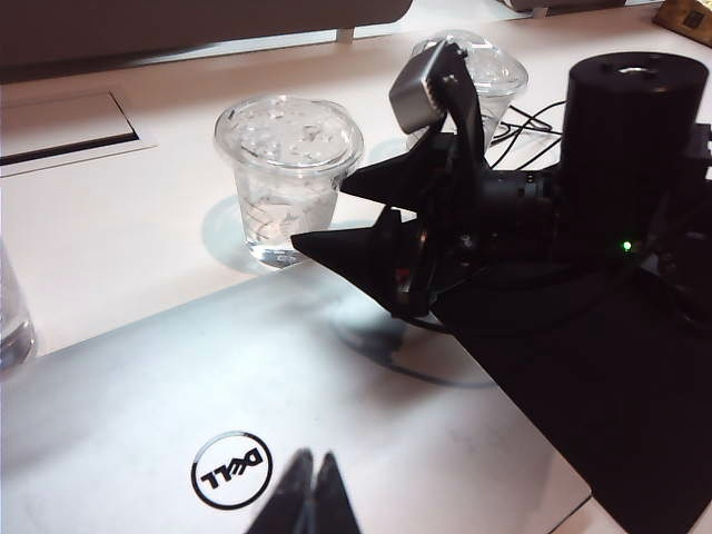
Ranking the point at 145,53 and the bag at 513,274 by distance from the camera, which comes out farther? Not found
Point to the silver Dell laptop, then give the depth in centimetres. 168,423, 27.2 cm
